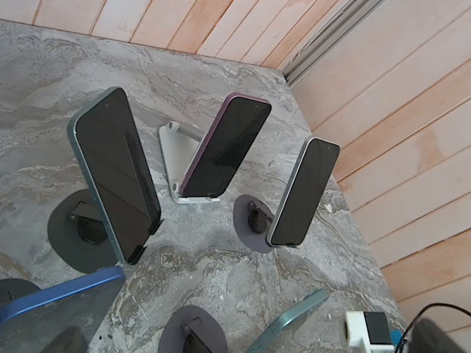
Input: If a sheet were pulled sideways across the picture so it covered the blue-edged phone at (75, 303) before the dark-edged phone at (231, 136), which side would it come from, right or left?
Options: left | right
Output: left
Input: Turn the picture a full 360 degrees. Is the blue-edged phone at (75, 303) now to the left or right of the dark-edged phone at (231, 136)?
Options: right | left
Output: left
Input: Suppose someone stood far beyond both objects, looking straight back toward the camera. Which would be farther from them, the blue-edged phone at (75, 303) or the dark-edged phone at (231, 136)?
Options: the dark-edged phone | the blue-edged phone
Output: the blue-edged phone
